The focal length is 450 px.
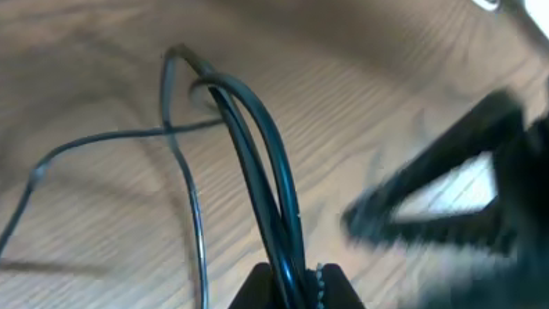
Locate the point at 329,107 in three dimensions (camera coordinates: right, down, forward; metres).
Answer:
(0.045, -0.039, 0.363)

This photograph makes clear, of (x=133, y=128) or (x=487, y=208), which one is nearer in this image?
(x=487, y=208)

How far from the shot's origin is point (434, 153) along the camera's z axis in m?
0.160

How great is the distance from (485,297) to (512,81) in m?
0.504

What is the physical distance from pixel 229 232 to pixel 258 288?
219 mm

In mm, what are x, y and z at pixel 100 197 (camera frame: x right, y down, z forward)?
(-97, 24, 259)

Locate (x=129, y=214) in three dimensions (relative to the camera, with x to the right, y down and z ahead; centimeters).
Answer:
(-8.3, 3.4, 26.6)

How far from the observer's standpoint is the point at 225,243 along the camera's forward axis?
0.294 metres

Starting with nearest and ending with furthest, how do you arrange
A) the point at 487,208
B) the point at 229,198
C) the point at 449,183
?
the point at 487,208
the point at 229,198
the point at 449,183

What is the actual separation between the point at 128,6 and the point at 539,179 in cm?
25.4

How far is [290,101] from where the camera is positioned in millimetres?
344

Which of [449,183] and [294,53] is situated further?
[449,183]

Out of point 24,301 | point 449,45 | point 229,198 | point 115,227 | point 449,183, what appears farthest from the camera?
point 449,45

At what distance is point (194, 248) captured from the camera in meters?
0.282

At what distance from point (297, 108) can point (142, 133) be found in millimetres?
121

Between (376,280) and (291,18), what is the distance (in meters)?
0.219

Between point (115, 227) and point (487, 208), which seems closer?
point (487, 208)

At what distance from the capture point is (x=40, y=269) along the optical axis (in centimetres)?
23.8

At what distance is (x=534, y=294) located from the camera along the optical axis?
10.0 cm

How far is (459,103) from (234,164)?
27.7 cm

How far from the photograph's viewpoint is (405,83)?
0.422 meters

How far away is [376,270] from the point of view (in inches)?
13.97

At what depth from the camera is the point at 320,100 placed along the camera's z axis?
1.182 ft
